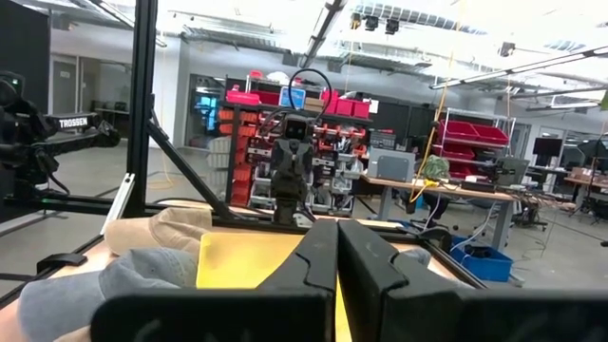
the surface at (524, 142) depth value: 4.486 m
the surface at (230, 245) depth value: 0.530 m
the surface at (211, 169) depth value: 2.394 m
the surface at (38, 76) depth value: 2.233 m
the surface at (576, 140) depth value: 4.487 m
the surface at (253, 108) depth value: 2.279 m
